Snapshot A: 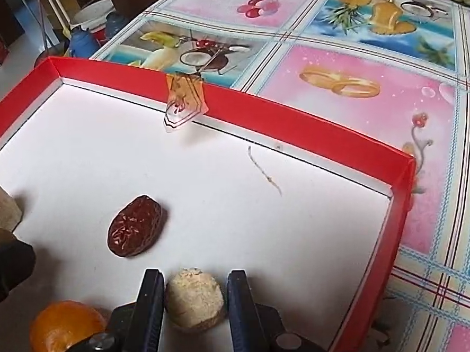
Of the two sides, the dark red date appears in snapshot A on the left.
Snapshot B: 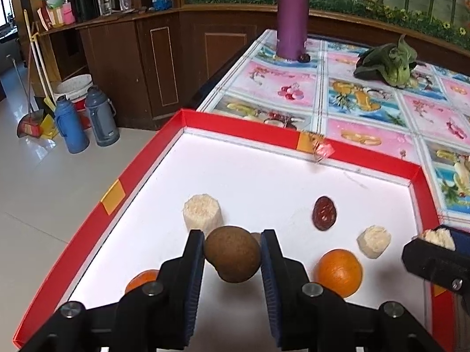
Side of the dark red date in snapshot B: right.
